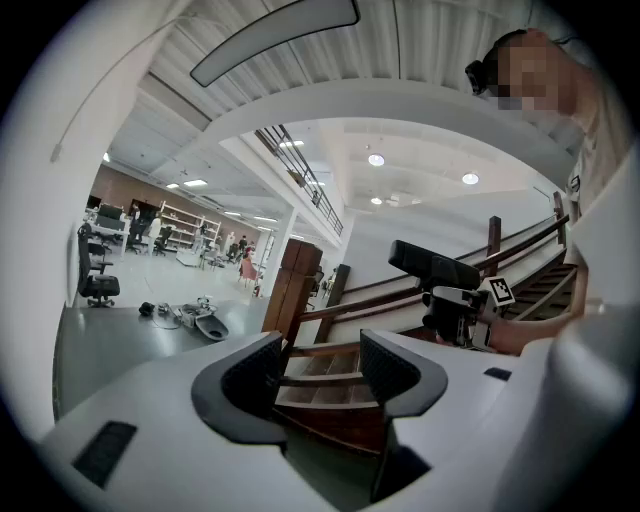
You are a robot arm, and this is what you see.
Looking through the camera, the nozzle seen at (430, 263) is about 0.297 meters away.
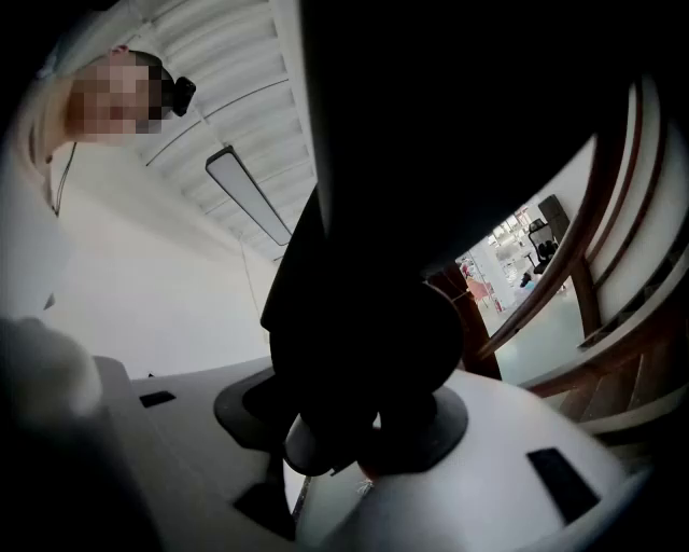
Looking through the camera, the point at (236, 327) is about 1.187 meters away.
